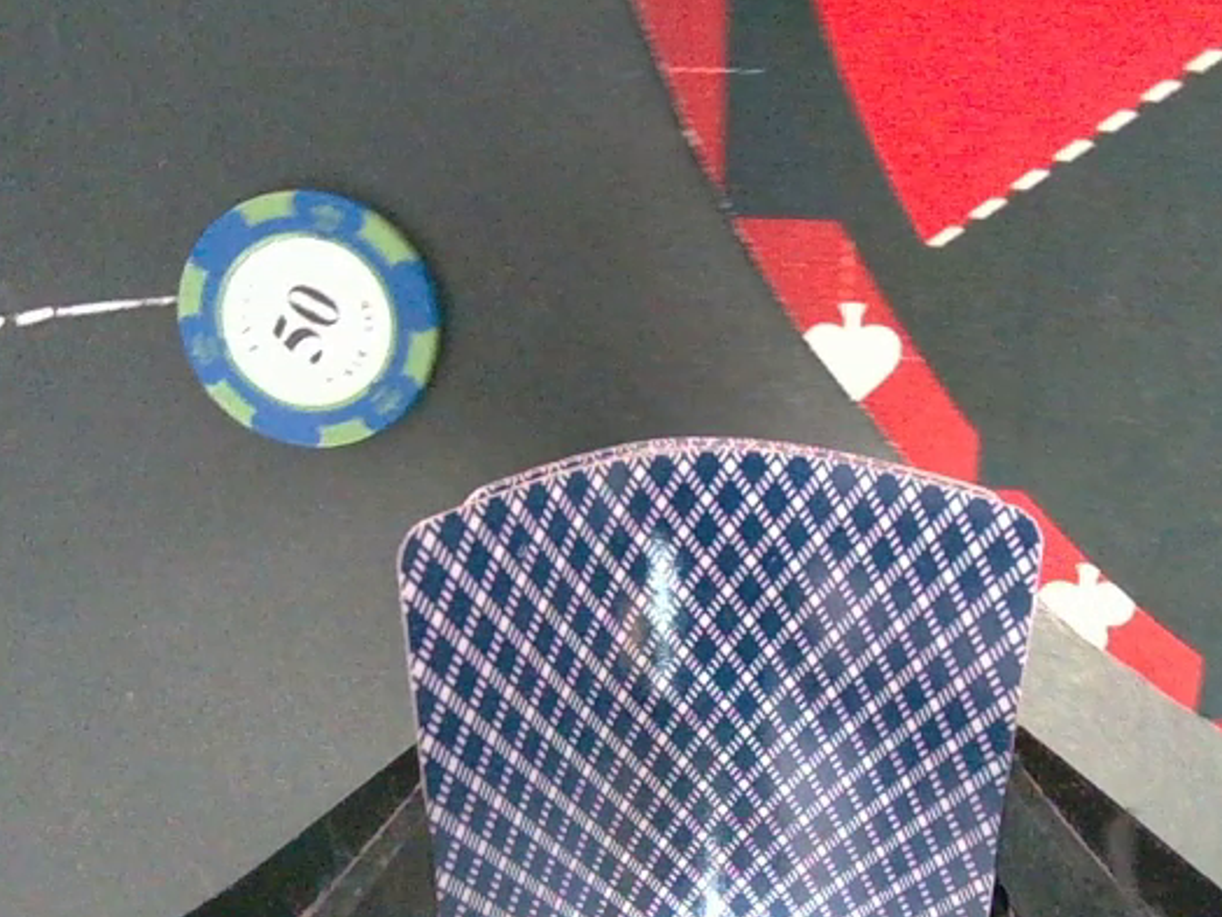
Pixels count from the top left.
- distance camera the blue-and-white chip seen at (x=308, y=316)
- 14 cm.
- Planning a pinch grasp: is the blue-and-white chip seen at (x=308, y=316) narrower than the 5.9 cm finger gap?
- Yes.
